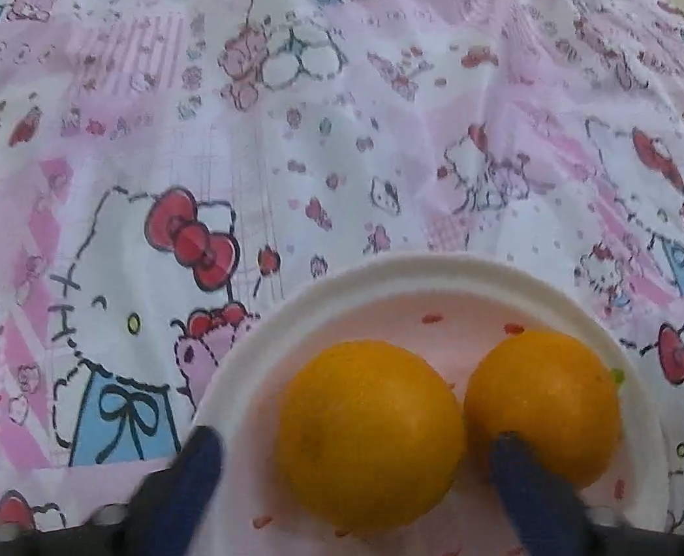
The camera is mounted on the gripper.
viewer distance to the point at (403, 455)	106mm
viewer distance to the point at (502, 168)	210mm
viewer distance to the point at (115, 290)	159mm
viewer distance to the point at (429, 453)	108mm
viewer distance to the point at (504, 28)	271mm
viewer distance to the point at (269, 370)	141mm
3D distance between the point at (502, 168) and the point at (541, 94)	97mm
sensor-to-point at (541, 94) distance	245mm
